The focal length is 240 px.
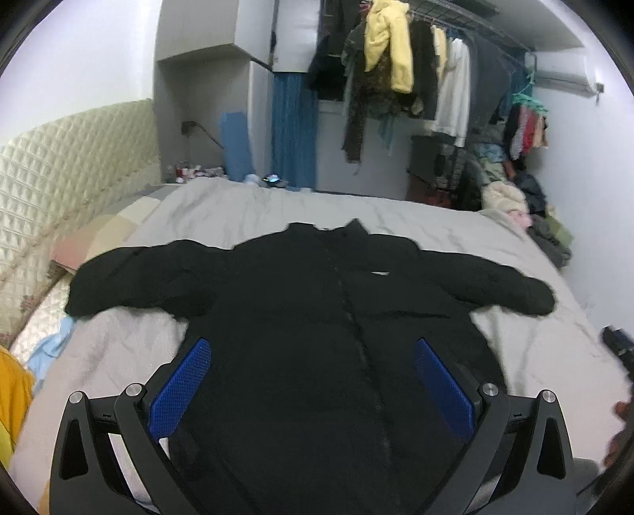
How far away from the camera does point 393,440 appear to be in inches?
9.15

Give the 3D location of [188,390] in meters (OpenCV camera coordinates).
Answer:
(-0.051, 0.052, 0.084)

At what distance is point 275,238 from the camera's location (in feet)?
2.05

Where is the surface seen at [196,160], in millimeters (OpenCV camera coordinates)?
(-773, -722, 1422)

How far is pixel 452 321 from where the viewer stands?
43.3 cm

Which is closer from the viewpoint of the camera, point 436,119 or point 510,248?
point 510,248

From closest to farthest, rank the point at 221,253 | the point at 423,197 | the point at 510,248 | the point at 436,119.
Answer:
the point at 221,253, the point at 510,248, the point at 436,119, the point at 423,197

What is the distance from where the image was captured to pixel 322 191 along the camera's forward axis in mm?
2448

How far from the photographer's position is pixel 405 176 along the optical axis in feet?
7.57

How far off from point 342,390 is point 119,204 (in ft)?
3.14

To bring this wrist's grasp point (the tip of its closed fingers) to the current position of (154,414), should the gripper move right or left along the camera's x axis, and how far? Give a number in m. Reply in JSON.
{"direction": "left", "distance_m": 0.051}

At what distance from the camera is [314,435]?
244 mm

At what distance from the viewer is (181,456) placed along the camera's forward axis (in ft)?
0.66

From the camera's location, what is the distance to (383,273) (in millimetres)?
551

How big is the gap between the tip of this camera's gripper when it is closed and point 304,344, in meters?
0.26

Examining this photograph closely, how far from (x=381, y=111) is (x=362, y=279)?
1582 mm

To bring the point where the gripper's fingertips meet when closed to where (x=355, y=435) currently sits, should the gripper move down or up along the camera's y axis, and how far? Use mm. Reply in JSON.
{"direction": "down", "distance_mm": 167}

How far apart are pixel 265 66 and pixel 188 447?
2.00 metres

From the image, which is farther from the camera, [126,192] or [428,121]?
[428,121]

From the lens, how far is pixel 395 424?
0.813 ft

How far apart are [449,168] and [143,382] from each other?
219.1 centimetres

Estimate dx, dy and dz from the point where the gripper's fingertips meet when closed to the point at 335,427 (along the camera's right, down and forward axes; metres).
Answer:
(0.030, 0.160, 0.122)

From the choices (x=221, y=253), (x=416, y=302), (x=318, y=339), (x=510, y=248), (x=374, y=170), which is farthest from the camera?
(x=374, y=170)

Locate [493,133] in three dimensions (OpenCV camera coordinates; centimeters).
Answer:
(152.9, -112.1, 139.2)

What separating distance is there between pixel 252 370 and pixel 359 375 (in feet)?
0.51

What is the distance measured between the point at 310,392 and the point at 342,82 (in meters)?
1.92
